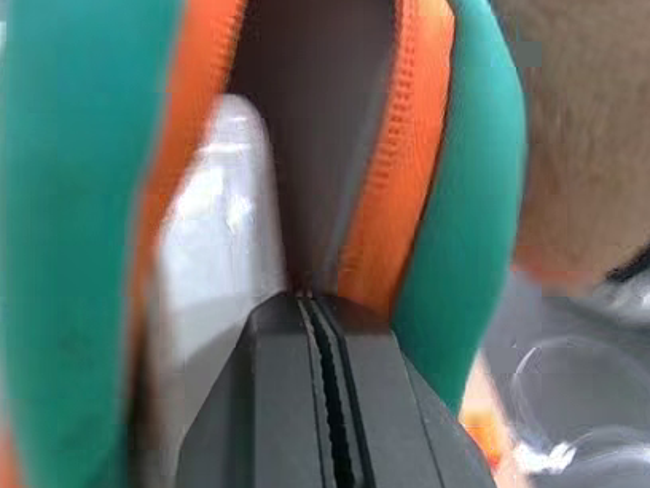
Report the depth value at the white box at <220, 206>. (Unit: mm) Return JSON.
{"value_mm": 100}
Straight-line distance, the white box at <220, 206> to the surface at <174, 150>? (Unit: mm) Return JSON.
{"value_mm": 23}
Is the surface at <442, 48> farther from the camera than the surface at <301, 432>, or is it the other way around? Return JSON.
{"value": "surface at <442, 48>"}
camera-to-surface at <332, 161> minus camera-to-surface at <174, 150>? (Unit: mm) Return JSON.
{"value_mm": 34}
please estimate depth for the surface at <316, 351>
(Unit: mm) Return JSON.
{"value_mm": 76}
